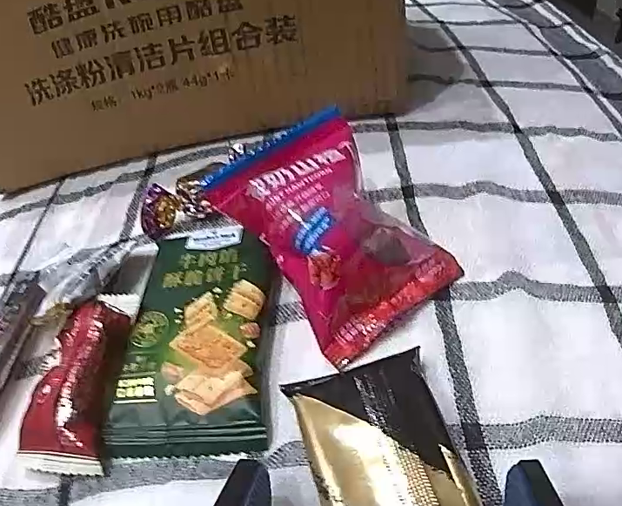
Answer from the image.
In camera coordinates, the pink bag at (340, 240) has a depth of 0.160 m.
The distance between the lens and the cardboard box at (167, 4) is 0.210 m.
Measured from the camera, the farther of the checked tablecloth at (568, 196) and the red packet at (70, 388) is the checked tablecloth.
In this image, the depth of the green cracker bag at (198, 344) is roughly 0.158 m.
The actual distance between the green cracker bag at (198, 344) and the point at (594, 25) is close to 2.787 m.
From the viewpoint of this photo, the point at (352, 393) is 0.129 m away.
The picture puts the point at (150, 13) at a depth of 0.212 m.
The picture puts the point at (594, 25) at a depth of 2.242 m.
